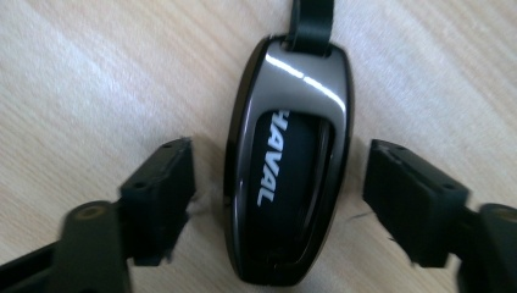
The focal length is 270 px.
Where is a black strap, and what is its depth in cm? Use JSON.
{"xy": [307, 39], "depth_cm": 7.9}
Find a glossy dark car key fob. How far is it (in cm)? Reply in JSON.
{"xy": [292, 119], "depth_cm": 9.0}
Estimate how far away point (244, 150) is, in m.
0.084
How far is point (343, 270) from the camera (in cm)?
11.3
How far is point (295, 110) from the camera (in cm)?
8.2
